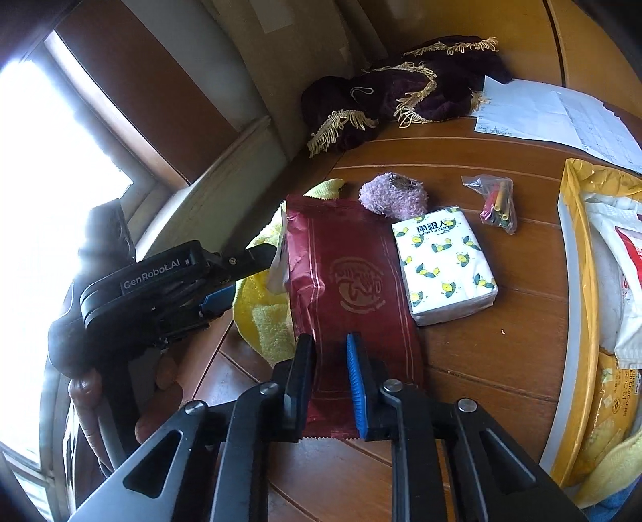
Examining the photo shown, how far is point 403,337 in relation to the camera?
0.13 meters

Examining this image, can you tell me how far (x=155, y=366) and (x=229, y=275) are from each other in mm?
79

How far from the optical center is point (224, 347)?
22.0 centimetres

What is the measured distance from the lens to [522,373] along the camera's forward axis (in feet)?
0.33

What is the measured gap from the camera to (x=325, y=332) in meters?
0.12

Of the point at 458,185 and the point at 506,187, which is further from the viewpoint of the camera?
the point at 458,185

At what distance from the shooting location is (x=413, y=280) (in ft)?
0.46

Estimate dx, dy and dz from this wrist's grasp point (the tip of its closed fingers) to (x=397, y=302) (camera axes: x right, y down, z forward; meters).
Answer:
(0.042, -0.020, 0.017)

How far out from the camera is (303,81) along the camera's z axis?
0.29 meters

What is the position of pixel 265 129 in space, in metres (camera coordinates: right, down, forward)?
(-0.091, -0.216, 0.313)

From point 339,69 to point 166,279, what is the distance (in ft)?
1.41

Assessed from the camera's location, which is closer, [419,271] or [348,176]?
[419,271]

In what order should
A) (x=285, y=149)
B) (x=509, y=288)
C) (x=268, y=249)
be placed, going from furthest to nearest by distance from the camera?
1. (x=285, y=149)
2. (x=268, y=249)
3. (x=509, y=288)

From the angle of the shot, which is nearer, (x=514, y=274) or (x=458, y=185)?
(x=514, y=274)

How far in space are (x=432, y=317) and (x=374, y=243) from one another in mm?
67

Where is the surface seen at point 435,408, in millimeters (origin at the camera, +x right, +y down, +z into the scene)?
(36, 45, 69)

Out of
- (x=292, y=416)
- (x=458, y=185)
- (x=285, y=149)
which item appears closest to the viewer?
(x=292, y=416)

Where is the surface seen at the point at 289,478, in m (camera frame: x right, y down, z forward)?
(-0.026, 0.139, 0.125)

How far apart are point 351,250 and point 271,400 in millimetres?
113

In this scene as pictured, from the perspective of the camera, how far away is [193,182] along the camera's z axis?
26.7 centimetres

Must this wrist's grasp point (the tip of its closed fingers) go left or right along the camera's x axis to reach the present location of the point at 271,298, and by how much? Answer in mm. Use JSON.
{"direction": "left", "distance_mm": 41}

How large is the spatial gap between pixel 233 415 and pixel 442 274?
4.98 inches

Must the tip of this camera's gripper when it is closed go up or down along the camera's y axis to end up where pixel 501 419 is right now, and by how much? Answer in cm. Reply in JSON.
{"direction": "down", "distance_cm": 4.3}

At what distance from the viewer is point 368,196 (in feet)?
0.64

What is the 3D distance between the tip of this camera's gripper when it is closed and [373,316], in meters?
0.03

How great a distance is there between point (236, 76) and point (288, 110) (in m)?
0.10

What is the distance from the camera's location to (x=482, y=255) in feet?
0.42
